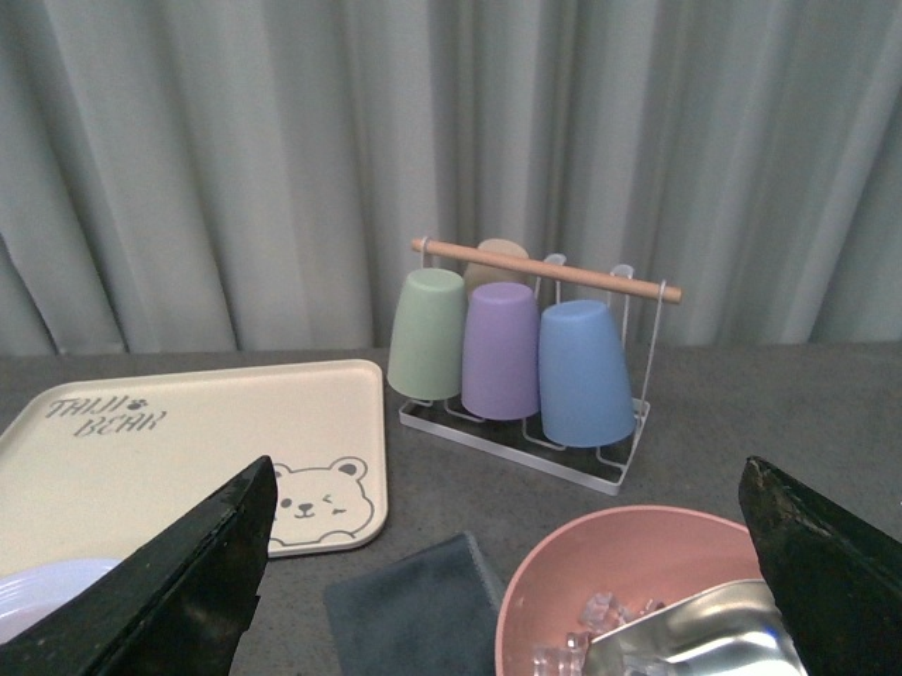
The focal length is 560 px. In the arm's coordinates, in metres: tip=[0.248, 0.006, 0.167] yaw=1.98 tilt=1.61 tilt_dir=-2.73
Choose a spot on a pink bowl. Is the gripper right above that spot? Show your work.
Pink bowl: pixel (640, 552)
Where the gripper would land: below the image
Offset right in the image: about 0.104 m
Offset up in the image: about 0.172 m
Image right, in the arm's axes = (cos(yaw), sin(yaw)) = (cos(1.98), sin(1.98)) = (-0.398, 0.917)
Image up, in the arm's axes = (-sin(yaw), cos(yaw)) = (-0.917, -0.398)
Move = offset right * image right + offset up * image up = 0.104 * (-0.398, 0.917) + 0.172 * (-0.917, -0.398) = (-0.199, 0.027) m
Target = tip + move = (0.248, 0.006) + (-0.199, 0.027) = (0.049, 0.033) m
Length of the move = sqrt((-0.199)^2 + 0.027^2) = 0.201 m
Lined up (within 0.02 m)? 0.201 >= 0.02, so no
